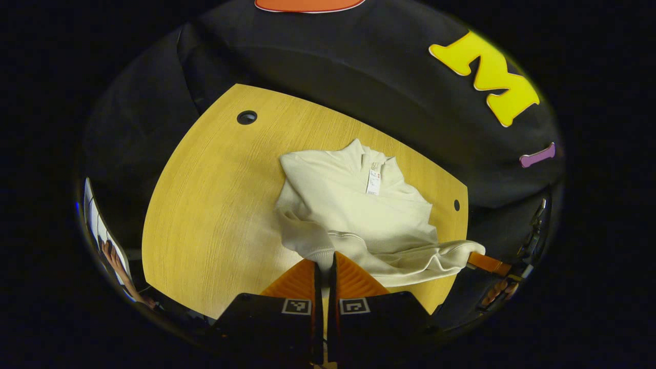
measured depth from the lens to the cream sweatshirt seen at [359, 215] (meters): 0.339
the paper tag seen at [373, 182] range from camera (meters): 0.373
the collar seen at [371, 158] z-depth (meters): 0.388
